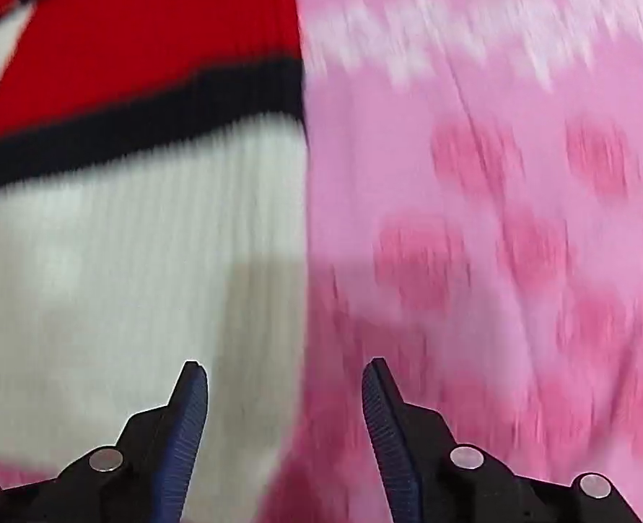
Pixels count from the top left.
Question: depth of the pink floral cover at pixel (570, 212)
A. 17.0 centimetres B. 11.7 centimetres
Answer: A.

Question: Tell me if the point at (410, 425) is farther away than the point at (126, 236).
A. No B. Yes
Answer: A.

Question: Find the distance between the folded sweater at pixel (79, 241) and the camera.
A. 11.7 centimetres B. 18.1 centimetres C. 27.9 centimetres D. 43.0 centimetres
Answer: B.

Question: What's the distance from my viewpoint to the point at (115, 492)?
A. 4.8 centimetres B. 6.9 centimetres C. 9.9 centimetres
Answer: B.

Question: What is the distance between the camera and the point at (36, 266)?
A. 18.2 centimetres B. 56.2 centimetres C. 32.0 centimetres
Answer: A.

Question: Camera distance of the point at (642, 162)?
A. 80.6 centimetres B. 17.1 centimetres C. 37.1 centimetres
Answer: B.

Question: the camera and the point at (107, 477) less than 20 centimetres apart?
A. No B. Yes
Answer: B.

Question: please estimate depth for the point at (156, 292)
A. 16.7 centimetres B. 7.8 centimetres
Answer: A.

